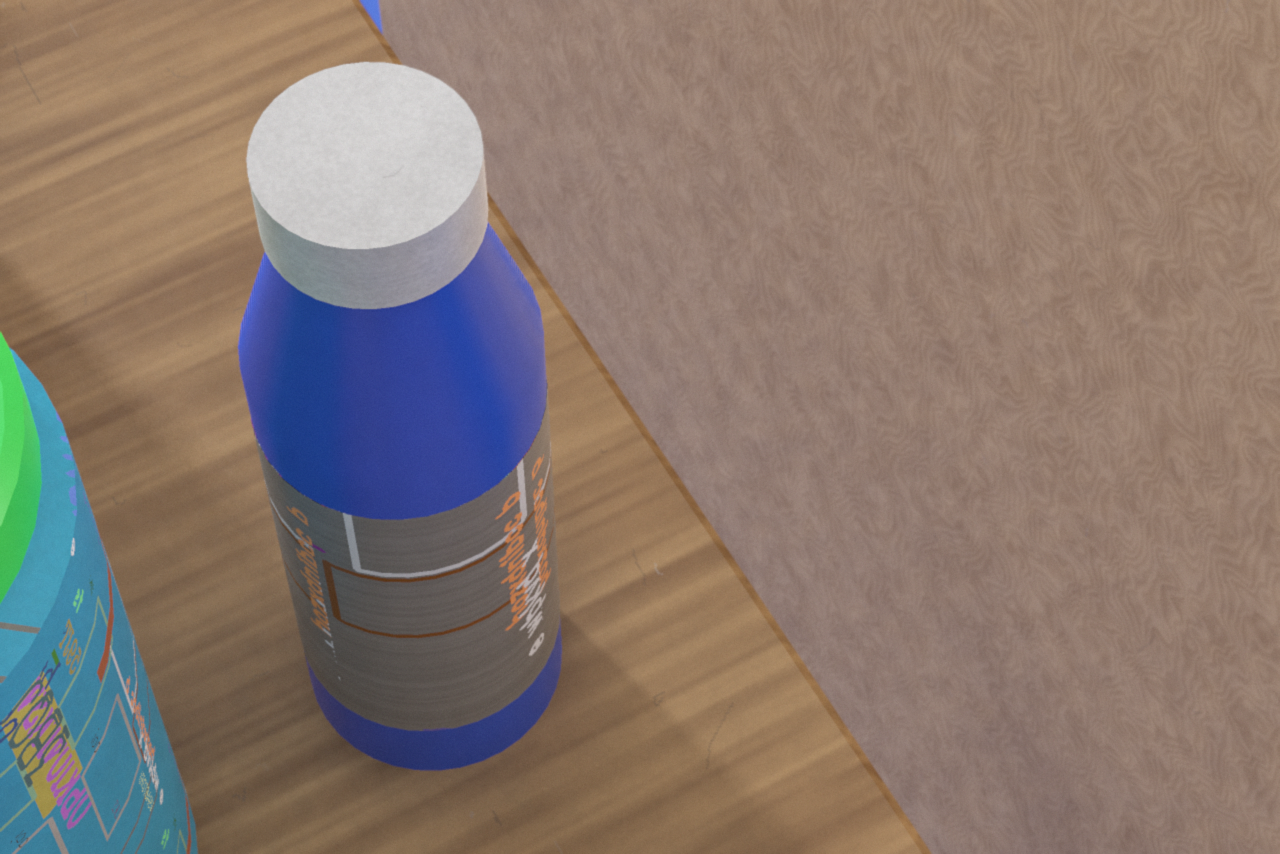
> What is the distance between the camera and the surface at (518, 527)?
About 40.2cm
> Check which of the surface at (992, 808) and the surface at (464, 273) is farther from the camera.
The surface at (992, 808)
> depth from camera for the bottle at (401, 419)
About 36.8cm
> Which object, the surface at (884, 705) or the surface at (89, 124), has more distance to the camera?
The surface at (884, 705)
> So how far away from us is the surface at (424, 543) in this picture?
About 39.1cm
